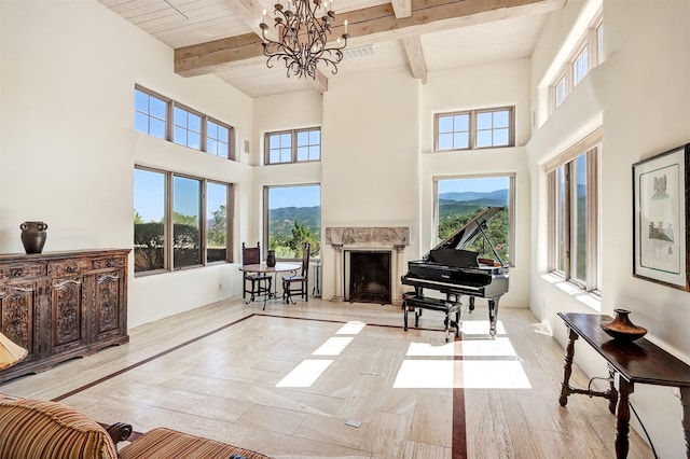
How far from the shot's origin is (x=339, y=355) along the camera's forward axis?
3.82m

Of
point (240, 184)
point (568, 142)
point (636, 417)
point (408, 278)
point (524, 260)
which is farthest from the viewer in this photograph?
point (240, 184)

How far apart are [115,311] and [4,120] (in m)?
2.34

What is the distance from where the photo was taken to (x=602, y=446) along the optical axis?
2213 mm

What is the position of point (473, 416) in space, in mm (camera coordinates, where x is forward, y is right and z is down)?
(2576, 985, 1430)

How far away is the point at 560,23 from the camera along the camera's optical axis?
4195 mm

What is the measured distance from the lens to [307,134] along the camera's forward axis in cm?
734

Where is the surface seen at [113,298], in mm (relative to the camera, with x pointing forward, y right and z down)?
(4078, -2798, 841)

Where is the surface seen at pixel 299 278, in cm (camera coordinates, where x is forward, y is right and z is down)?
(658, -89, 96)

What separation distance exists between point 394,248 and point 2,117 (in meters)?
5.45

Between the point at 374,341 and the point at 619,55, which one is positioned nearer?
the point at 619,55

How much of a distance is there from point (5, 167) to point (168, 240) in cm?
233

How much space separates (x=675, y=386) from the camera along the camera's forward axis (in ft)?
5.13

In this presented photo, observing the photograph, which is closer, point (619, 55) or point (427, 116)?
point (619, 55)

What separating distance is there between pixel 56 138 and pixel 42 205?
802 mm

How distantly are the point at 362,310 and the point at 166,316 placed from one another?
317cm

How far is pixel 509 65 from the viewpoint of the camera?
237 inches

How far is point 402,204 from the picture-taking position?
20.6ft

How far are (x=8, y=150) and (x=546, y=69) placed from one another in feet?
22.0

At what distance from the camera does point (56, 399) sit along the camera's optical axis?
110 inches

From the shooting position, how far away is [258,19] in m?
4.25

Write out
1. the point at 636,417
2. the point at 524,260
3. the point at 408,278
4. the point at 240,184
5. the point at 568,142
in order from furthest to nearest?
the point at 240,184, the point at 524,260, the point at 408,278, the point at 568,142, the point at 636,417

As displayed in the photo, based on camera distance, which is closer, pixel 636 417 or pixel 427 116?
pixel 636 417
